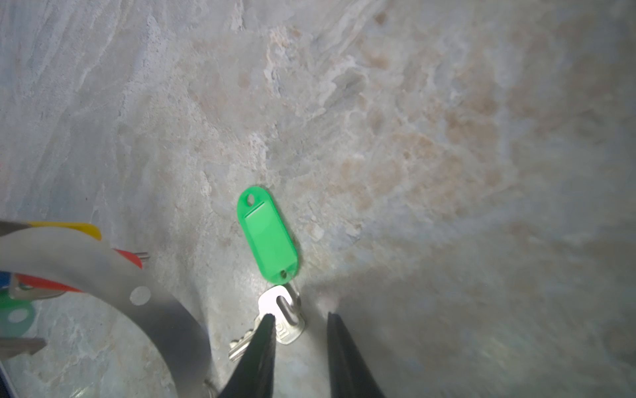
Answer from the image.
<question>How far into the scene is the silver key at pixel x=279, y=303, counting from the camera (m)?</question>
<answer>about 0.109 m</answer>
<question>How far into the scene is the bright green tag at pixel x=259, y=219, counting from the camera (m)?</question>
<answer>about 0.113 m</answer>
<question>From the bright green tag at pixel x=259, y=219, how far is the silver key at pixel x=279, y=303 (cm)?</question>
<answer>about 4.0 cm</answer>
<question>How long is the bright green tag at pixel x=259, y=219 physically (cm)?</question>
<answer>about 4.8 cm</answer>
